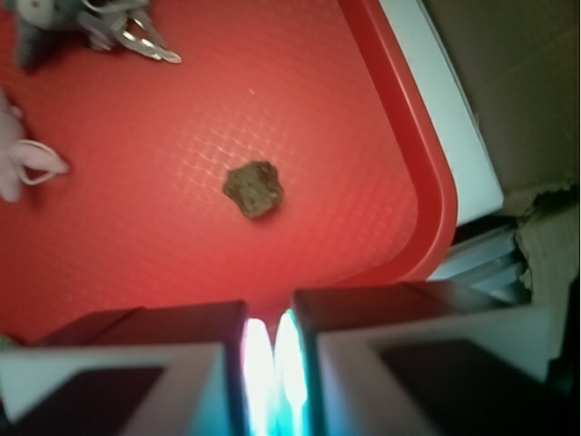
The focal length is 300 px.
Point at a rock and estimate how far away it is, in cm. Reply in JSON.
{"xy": [252, 185], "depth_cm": 15.4}
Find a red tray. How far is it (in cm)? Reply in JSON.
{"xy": [301, 85], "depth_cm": 18.3}
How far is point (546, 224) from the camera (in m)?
0.17
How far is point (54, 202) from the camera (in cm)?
18.0
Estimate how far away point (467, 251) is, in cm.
18.8
